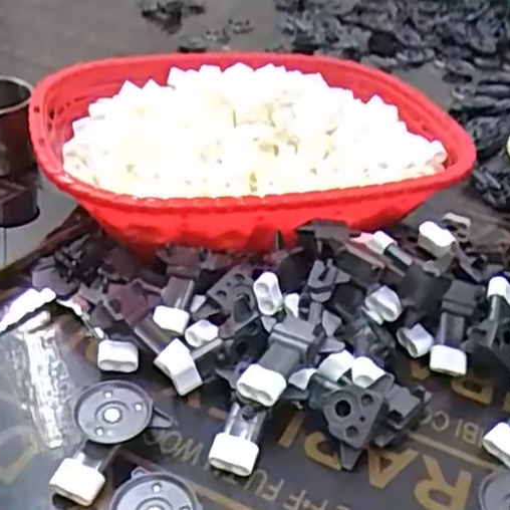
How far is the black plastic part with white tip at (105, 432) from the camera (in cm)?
39.5
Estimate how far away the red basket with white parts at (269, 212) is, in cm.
61.3
